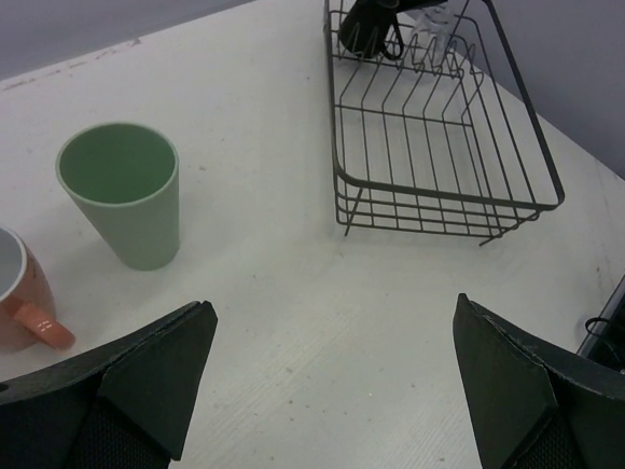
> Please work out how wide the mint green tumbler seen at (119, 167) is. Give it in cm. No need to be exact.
About 8cm
